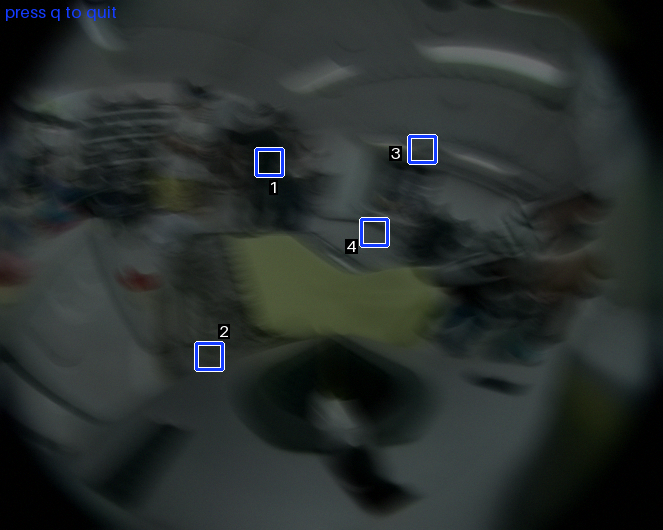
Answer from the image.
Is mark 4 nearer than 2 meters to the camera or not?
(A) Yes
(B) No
B
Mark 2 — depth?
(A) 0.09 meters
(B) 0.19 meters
B
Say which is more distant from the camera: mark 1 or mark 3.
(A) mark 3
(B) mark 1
A
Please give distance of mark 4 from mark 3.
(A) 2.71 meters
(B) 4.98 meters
A
